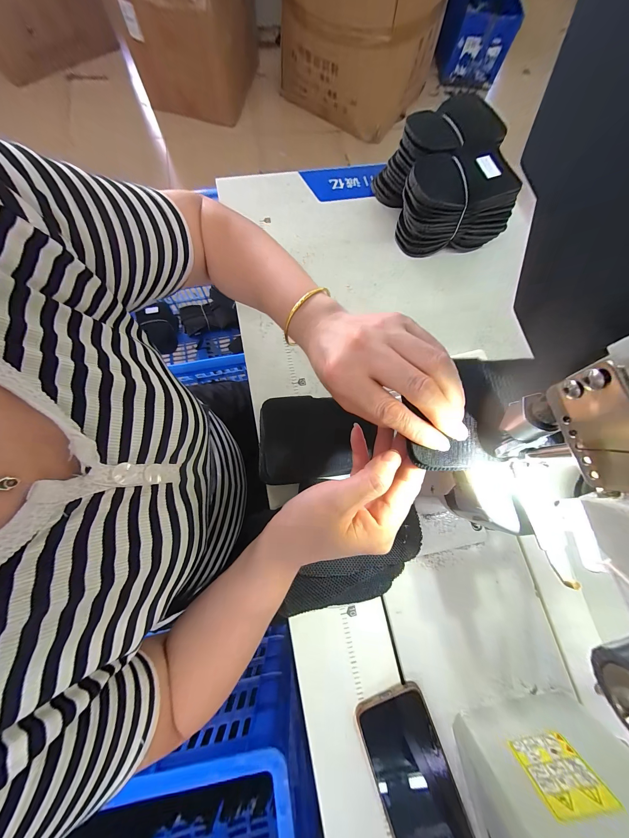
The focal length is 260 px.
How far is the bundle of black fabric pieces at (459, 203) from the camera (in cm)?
41.4
